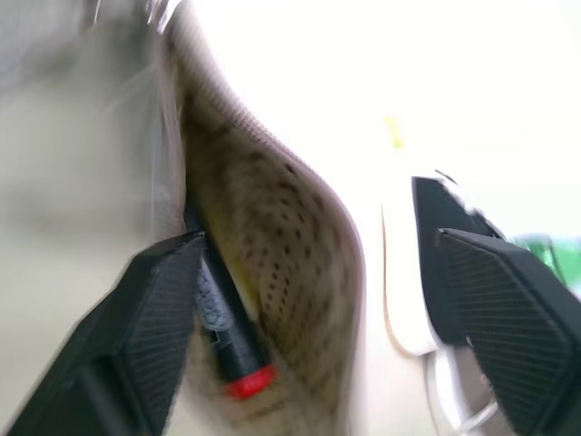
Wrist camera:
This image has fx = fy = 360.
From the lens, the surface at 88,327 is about 2.4 inches away.
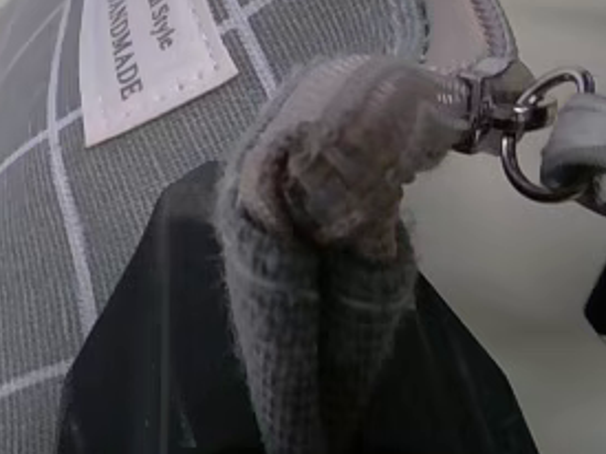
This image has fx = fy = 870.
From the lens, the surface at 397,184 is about 2.5 inches away.
